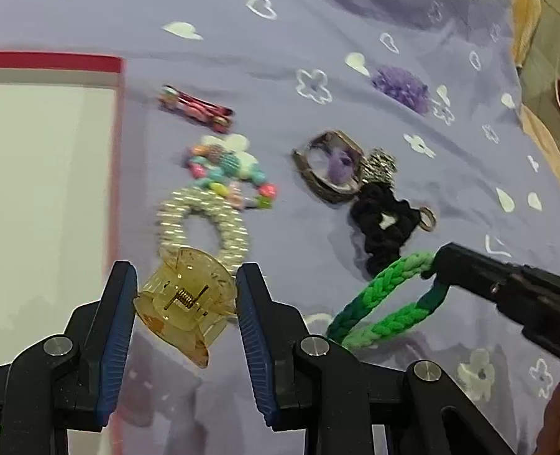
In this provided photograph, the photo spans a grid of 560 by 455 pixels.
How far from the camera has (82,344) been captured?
77 millimetres

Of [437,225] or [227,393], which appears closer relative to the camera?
[227,393]

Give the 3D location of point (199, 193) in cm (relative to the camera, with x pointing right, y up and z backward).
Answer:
(-5.0, 2.1, -23.7)

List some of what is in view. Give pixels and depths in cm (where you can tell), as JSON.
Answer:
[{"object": "red-rimmed tray", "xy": [109, 166]}, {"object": "coloured bead bracelet", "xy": [227, 172]}, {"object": "pink hair clip", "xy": [196, 107], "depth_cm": 27.4}, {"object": "pearl bracelet", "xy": [202, 222]}, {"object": "purple tie", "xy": [333, 166]}]

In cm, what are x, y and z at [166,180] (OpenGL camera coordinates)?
(-7.4, 3.0, -24.2)

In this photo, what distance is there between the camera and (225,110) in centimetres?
28.2

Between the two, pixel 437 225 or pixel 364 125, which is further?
pixel 364 125

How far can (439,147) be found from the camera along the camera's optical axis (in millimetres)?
435

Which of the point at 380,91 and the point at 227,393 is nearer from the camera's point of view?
the point at 227,393

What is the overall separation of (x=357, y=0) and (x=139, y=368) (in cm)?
56.9

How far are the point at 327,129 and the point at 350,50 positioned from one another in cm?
19.8

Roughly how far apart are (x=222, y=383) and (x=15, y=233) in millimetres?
140

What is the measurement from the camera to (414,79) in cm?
44.2

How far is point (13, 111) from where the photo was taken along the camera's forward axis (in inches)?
8.50

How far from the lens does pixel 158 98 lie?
276 mm

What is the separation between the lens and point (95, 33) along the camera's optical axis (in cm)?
27.7

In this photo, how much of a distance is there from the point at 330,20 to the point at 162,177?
14.63 inches

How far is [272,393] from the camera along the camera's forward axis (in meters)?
0.076
